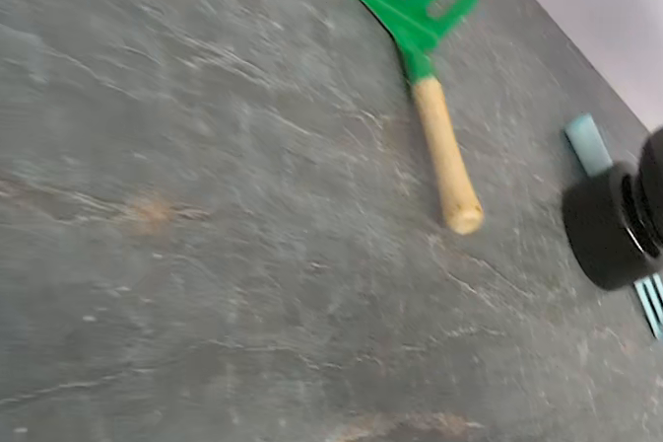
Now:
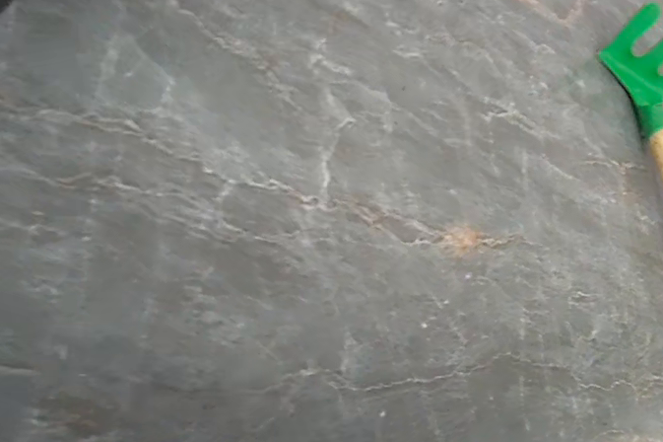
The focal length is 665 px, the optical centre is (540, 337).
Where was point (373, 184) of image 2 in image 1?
[13, 151]
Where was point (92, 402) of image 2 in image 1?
out of view
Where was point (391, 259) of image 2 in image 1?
[41, 243]
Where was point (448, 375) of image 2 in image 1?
[124, 373]
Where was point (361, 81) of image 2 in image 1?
out of view
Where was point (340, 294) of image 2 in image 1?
out of view
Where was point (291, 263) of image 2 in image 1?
out of view
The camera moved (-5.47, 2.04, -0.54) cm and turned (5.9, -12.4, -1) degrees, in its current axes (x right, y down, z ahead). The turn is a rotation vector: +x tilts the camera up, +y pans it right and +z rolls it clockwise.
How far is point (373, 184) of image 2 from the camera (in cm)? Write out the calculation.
Match in image 1: (13, 151)
Lens distortion: small, but non-square pixels can throw off triangulation
Depth ≈ 25.7 cm
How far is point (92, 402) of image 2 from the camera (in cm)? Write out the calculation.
Match in image 1: out of view, so can't triangulate
Depth ≈ 16.7 cm
